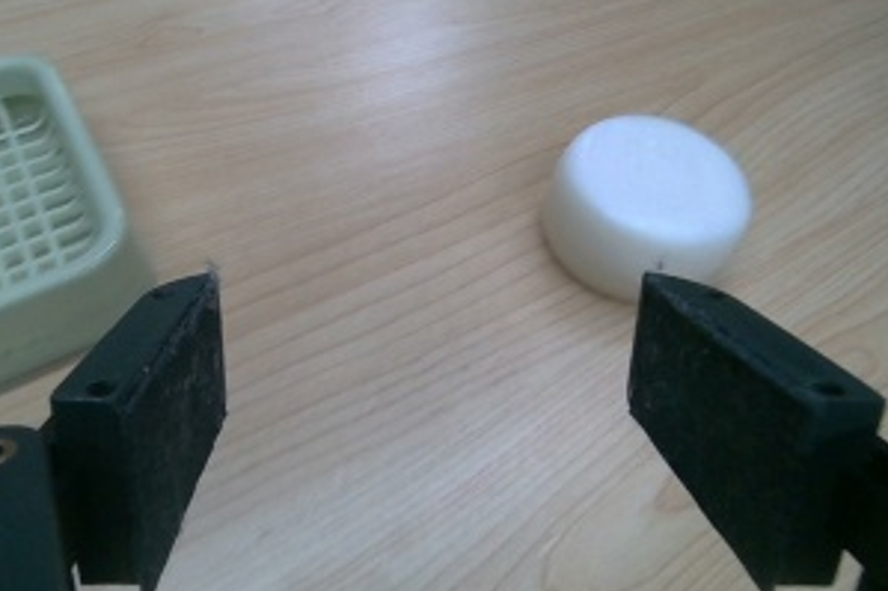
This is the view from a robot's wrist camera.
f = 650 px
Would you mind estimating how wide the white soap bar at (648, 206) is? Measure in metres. ~0.061 m
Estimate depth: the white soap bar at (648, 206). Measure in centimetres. ~20.4 cm
